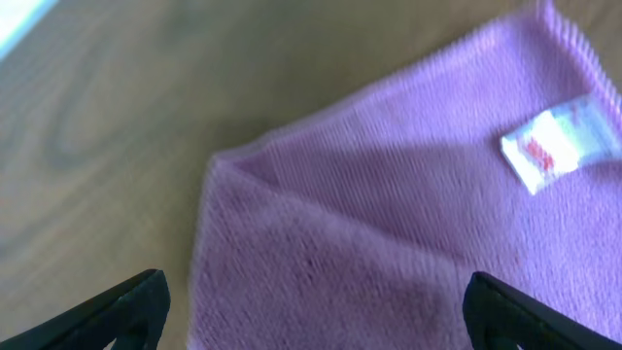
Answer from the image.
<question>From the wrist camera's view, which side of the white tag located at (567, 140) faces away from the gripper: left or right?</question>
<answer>right</answer>
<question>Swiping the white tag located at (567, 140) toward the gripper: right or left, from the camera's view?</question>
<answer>left</answer>
